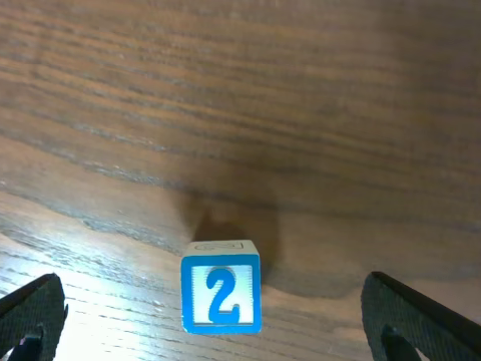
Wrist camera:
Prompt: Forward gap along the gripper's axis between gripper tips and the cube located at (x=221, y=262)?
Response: For the fingertips to be even with the cube located at (x=221, y=262), the arm must advance 25 millimetres.

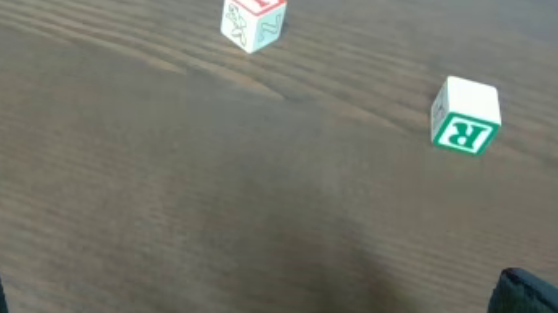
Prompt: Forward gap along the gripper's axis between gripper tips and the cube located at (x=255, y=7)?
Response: For the fingertips to be even with the cube located at (x=255, y=7), the arm must advance 256 millimetres.

